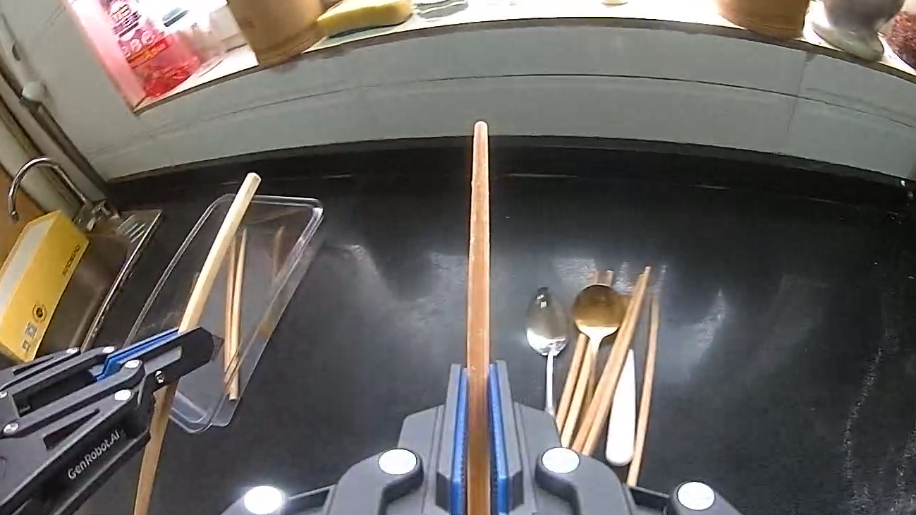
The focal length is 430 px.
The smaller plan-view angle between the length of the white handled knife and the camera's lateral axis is 81°.
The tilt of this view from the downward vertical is 40°.
